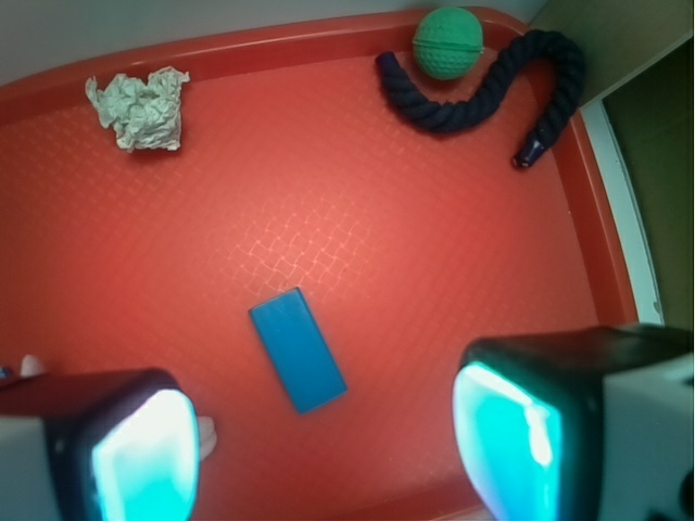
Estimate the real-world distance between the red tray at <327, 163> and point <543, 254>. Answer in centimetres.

15.0cm

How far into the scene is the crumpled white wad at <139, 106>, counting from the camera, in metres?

0.198m

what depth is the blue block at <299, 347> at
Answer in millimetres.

196mm

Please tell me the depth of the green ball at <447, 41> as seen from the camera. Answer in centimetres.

19.9cm

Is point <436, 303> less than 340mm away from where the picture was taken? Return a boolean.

True

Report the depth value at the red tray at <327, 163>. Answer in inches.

8.6in

